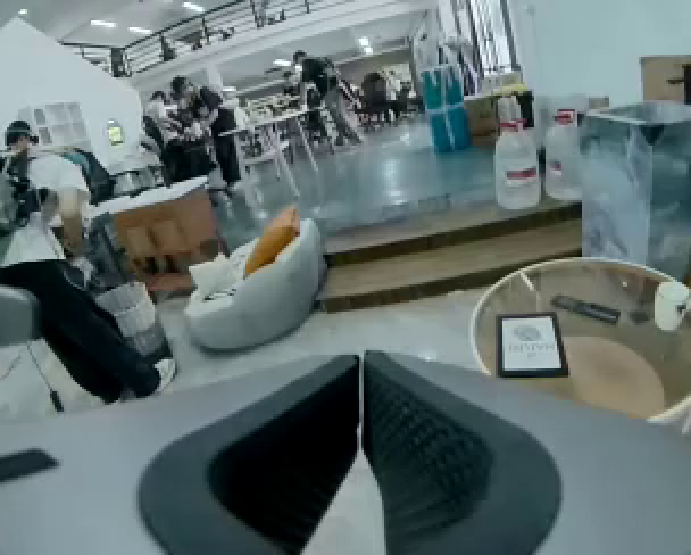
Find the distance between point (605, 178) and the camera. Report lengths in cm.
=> 115 cm
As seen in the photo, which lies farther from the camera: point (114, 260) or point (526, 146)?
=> point (114, 260)
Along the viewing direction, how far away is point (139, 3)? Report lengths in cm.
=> 554 cm
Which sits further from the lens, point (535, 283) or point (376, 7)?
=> point (376, 7)
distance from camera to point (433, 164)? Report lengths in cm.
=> 294 cm
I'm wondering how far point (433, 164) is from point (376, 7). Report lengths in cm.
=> 511 cm
